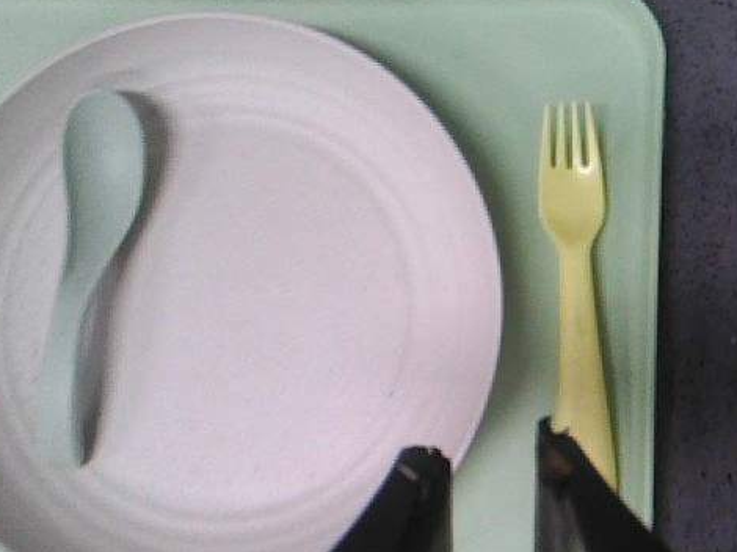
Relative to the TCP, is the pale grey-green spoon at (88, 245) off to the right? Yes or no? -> No.
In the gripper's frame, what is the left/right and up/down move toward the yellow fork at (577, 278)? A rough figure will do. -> 3 centimetres right; 3 centimetres down.
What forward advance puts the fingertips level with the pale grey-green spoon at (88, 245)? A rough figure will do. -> 19 centimetres.
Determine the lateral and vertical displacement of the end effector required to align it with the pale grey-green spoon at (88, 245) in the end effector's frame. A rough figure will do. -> 16 centimetres left; 2 centimetres down.
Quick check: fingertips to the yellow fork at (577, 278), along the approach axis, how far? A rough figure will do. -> 18 centimetres.
